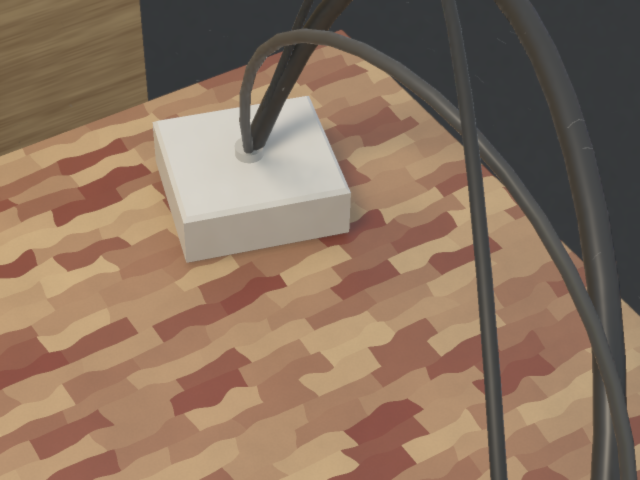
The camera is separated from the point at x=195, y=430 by 598mm.
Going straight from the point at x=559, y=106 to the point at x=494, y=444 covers 171mm.
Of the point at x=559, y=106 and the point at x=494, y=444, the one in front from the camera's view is the point at x=494, y=444.
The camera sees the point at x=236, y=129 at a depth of 688mm.
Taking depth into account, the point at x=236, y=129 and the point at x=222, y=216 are 58mm apart.
